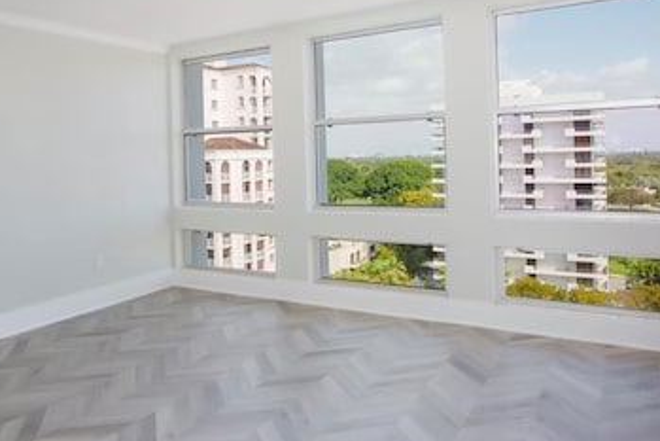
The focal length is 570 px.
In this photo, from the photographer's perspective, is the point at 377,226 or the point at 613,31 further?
the point at 377,226

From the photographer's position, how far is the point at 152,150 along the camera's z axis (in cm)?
583

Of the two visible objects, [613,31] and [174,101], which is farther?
[174,101]

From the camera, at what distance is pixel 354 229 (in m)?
5.26

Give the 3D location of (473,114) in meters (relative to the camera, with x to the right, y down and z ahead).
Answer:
(1.11, -0.86, 4.67)

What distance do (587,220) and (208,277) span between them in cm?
352

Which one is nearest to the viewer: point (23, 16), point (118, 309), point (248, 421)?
point (248, 421)

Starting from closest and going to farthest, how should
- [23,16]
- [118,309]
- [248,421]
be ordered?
[248,421] → [23,16] → [118,309]

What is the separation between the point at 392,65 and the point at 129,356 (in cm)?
325

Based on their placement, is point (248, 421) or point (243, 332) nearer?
point (248, 421)

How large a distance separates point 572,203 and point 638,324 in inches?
36.0

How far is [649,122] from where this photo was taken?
14.1 ft

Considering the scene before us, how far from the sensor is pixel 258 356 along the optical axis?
13.2 ft

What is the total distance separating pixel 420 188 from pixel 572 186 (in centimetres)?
113

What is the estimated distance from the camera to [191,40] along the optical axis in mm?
5673

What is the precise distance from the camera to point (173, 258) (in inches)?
241

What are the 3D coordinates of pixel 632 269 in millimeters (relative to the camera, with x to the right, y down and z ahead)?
(2083, 318, 4426)

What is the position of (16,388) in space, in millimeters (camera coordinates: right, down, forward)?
(-1957, 1050, 3378)

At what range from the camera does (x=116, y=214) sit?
5.40 meters

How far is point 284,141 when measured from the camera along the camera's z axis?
543cm

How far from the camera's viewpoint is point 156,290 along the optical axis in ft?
19.2

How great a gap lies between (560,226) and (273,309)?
245 centimetres

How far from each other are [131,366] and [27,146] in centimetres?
213
